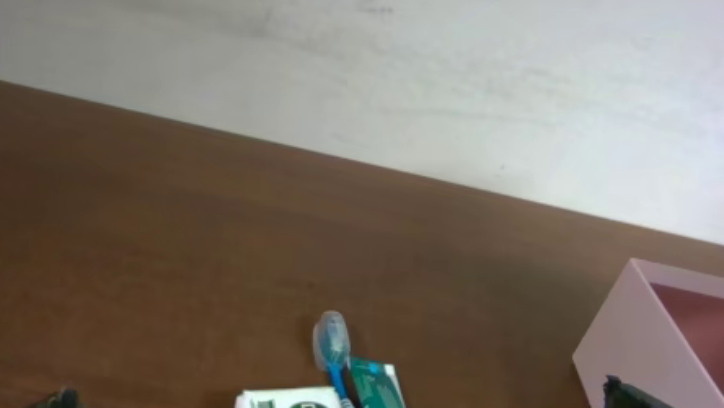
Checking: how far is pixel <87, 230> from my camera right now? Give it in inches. Approximately 15.8 inches.
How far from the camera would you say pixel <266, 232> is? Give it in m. Around 0.455 metres.
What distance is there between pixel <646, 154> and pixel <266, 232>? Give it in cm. About 43.5 centimetres.
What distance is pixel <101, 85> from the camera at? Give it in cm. 61.4 centimetres or so.
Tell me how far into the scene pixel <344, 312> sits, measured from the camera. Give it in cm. Around 38.6 centimetres.
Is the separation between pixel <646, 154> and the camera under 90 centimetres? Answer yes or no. yes
